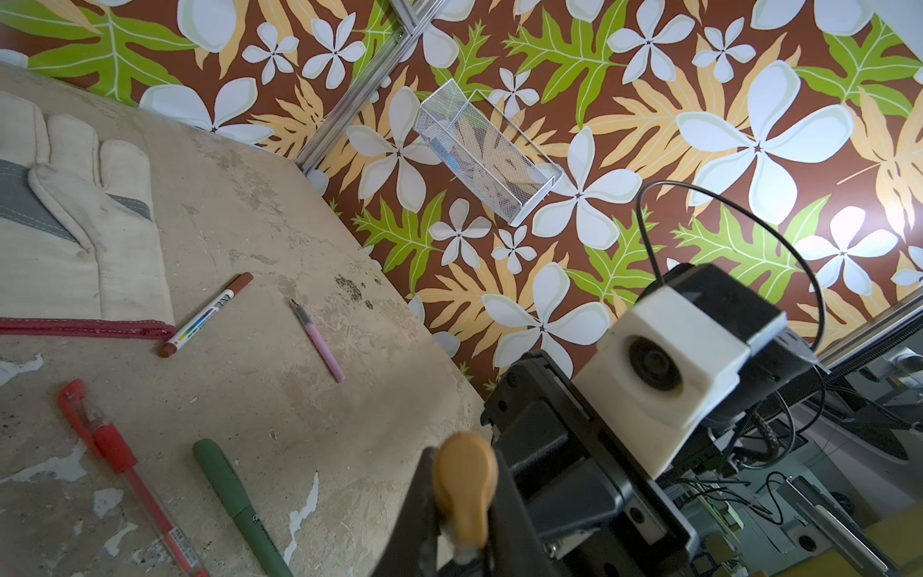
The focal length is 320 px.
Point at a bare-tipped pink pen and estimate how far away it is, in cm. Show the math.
Position in the image: (312, 331)
Edges: (292, 299), (343, 381)
Apparent span = sqrt((343 - 292)^2 + (381 - 299)^2) = 97 px
True span: about 12.1 cm
Depth = focal length * true span / apparent span = 320 * 12.1 / 97 = 39.9 cm
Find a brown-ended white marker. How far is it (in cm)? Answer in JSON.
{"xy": [174, 343], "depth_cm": 26.9}
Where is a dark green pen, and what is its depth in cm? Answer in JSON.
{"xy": [209, 455], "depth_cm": 23.8}
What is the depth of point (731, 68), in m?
0.584
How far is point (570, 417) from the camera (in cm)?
14.9
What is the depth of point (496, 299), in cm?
73.2
